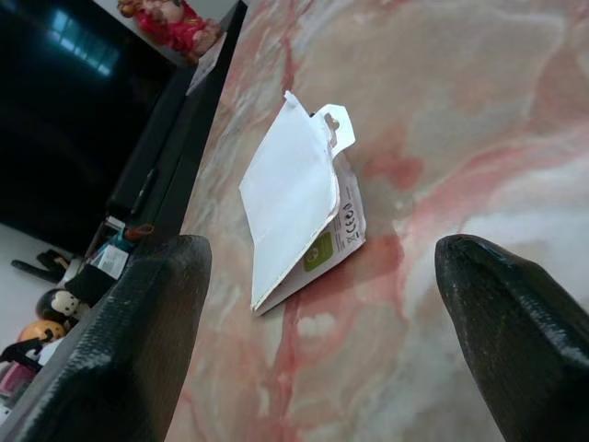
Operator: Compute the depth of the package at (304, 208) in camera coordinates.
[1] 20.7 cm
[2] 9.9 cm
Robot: [1] 20.7 cm
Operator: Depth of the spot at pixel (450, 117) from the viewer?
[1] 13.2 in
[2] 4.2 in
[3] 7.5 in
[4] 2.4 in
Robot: [3] 7.5 in
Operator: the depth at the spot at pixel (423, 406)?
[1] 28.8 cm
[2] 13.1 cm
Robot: [2] 13.1 cm
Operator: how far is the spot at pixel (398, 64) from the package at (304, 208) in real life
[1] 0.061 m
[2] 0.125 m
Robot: [2] 0.125 m
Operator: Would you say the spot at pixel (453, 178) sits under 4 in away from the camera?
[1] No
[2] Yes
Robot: [1] No
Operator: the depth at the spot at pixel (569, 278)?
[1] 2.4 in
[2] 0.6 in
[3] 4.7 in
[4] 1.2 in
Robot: [3] 4.7 in
